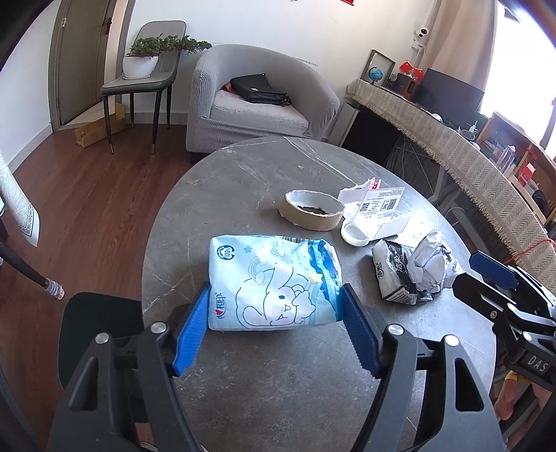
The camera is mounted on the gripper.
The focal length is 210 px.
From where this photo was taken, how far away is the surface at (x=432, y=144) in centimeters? 76.0 centimeters
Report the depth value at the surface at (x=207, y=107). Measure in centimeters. 79.0 centimeters
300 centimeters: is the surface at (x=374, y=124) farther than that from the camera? no
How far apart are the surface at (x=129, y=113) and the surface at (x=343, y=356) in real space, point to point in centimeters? 182.9 centimeters
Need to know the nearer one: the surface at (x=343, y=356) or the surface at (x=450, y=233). the surface at (x=343, y=356)
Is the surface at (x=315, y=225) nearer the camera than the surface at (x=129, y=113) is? yes
